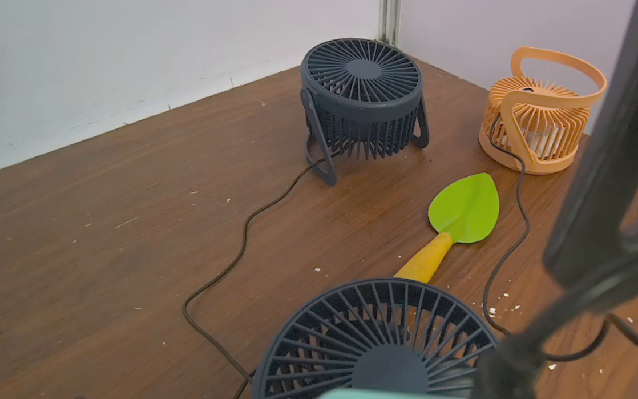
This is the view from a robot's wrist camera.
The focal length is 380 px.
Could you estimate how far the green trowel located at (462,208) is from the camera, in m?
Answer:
0.389
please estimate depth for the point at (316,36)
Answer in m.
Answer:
0.709
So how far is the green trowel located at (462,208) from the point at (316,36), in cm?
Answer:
44.1
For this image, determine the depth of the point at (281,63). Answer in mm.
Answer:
685
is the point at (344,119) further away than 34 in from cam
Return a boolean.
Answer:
false
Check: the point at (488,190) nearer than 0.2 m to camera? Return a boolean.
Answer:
false
